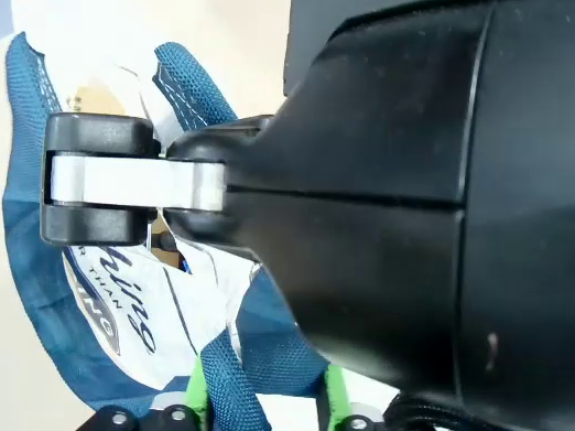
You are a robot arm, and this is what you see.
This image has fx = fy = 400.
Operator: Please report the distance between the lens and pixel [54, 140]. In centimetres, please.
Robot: 7.3cm
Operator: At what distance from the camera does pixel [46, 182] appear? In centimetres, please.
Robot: 7.4cm
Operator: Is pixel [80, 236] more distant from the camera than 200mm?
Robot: nope
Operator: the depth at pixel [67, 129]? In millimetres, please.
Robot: 73mm
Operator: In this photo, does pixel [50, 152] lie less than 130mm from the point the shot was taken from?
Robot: yep
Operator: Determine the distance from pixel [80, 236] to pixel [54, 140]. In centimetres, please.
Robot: 2.1cm
